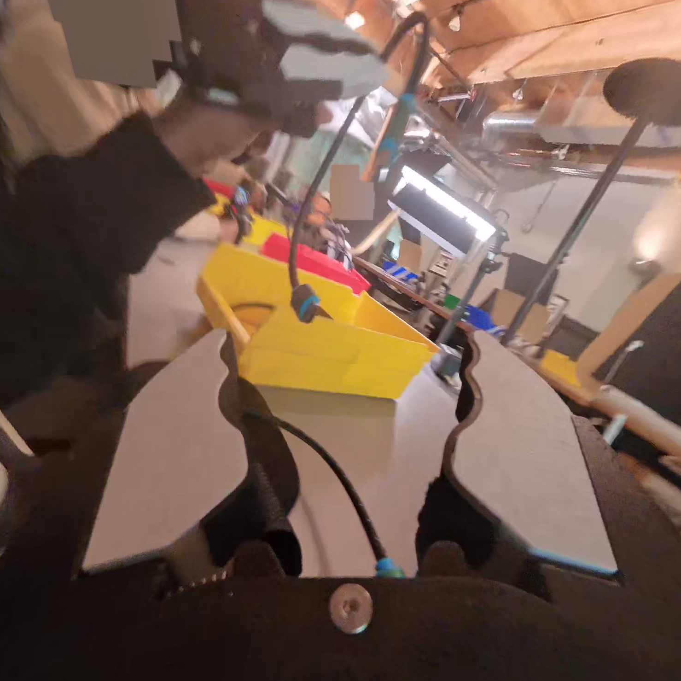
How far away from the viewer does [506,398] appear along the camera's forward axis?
3.58 inches

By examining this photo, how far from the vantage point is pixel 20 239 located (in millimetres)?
247

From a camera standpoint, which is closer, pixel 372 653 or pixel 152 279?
pixel 372 653

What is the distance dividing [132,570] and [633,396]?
26.26 inches

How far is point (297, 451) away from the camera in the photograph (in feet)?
1.124

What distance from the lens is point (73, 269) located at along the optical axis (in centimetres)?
26.3

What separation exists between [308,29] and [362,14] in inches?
211.23

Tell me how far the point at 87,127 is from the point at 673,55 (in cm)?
398.6

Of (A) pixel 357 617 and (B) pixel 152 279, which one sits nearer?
(A) pixel 357 617

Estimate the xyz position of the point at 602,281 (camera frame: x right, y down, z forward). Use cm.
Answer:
(324.0, -70.2, 450.4)

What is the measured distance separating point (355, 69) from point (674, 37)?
4.007 meters

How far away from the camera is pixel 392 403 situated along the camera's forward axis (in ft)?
1.830

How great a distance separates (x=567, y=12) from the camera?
3.402 m

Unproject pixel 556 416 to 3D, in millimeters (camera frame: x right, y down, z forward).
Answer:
(51, 18, 86)

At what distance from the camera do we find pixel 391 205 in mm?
954

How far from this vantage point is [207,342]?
0.115m

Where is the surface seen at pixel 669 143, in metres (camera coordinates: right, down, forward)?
(2.673, -1.578, 2.995)

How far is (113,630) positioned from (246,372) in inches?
14.15

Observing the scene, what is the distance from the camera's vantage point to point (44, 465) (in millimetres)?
192

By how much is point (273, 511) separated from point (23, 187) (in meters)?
0.267
